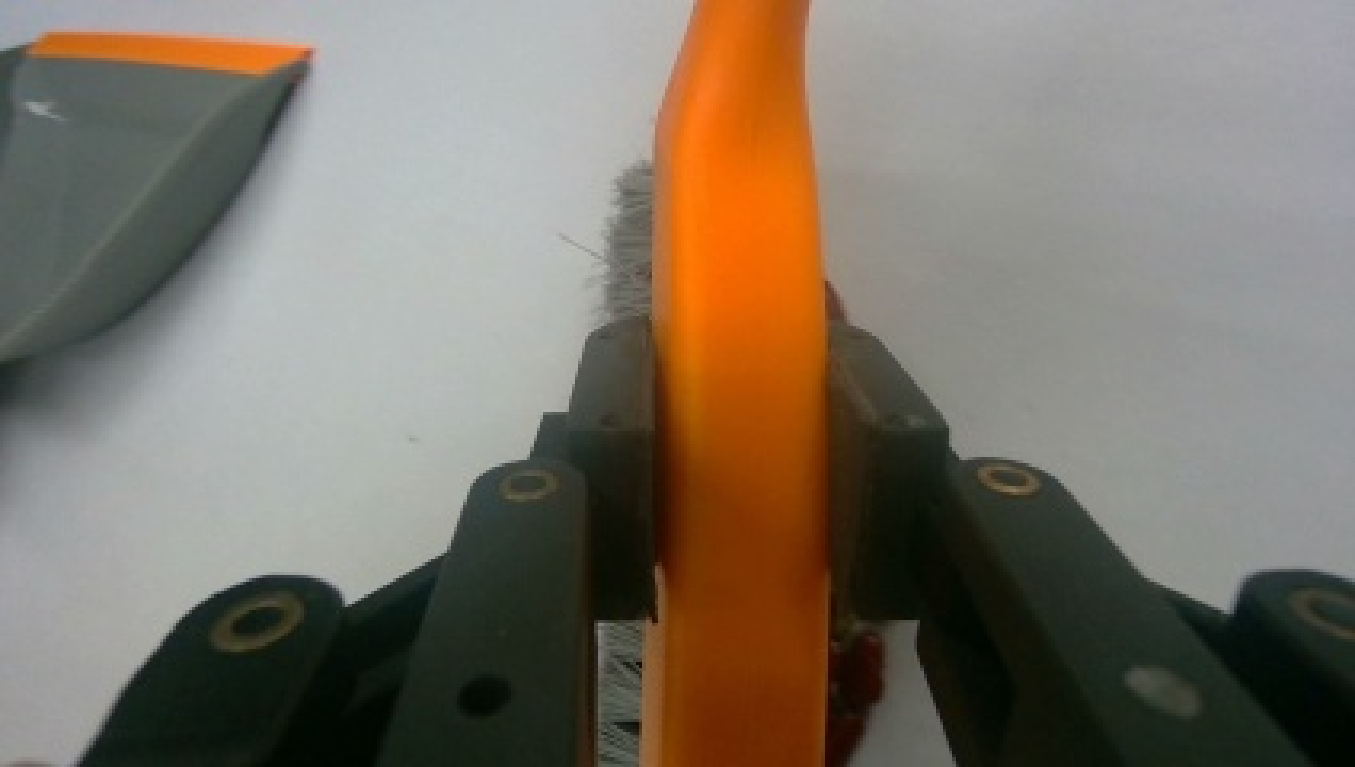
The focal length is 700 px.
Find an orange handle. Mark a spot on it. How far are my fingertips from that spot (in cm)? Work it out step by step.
Where the fingertips would meet: at (731, 423), depth ~ 11.2 cm
Orange handle: at (736, 647), depth ~ 8.0 cm
Forward = object depth - fingertip depth = 8.0 - 11.2 = -3.2 cm
Right of the fingertips ~ -0.2 cm
Down from the fingertips ~ 2.4 cm
Straight-line distance = sqrt(forward**2 + right**2 + down**2) = sqrt((-3.2)**2 + (-0.2)**2 + 2.4**2) = 4.0 cm
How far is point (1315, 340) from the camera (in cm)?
11.9
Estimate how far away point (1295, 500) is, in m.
0.115
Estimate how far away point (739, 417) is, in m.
0.084
